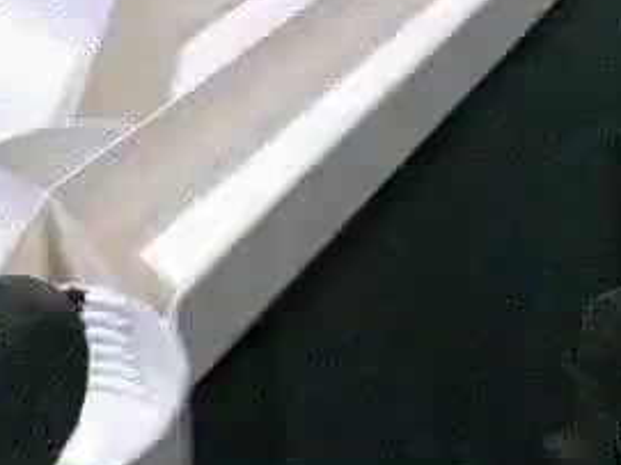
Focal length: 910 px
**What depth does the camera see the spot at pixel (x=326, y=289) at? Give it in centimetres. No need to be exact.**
24

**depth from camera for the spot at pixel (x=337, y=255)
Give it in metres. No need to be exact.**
0.25

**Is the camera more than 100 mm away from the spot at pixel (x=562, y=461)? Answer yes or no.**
yes

